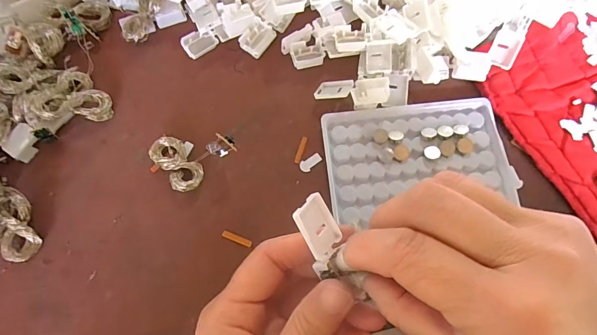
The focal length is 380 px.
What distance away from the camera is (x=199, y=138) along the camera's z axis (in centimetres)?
29.1

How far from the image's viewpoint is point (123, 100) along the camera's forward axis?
30.4 cm

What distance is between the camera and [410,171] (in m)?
0.274

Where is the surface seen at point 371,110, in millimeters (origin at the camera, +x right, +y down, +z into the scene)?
(57, -44, 290)

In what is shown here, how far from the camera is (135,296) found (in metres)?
0.256

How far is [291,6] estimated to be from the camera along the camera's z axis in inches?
11.43

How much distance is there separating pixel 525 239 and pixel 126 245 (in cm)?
24.6

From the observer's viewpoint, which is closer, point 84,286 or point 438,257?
point 438,257

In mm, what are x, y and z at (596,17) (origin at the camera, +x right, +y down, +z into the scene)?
(241, -122, 302)

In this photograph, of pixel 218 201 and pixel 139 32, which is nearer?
pixel 218 201

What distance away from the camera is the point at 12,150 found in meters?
0.285

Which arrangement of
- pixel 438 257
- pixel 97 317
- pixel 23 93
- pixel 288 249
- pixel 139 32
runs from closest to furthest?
pixel 438 257 → pixel 288 249 → pixel 97 317 → pixel 23 93 → pixel 139 32

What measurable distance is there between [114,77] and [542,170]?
33.9cm

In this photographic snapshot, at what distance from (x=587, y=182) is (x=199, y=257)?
0.912 ft

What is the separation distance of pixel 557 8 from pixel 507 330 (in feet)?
0.936

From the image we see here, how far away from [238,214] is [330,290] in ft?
0.388

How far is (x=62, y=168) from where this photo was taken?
0.941ft

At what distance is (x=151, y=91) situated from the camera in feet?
1.005

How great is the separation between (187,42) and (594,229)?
33.2 cm

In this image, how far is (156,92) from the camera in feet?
1.005

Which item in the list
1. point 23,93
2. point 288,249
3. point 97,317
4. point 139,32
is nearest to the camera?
point 288,249

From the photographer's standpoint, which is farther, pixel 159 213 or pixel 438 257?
pixel 159 213

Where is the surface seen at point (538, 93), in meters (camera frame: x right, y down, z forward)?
(0.183, -0.056, 0.285)
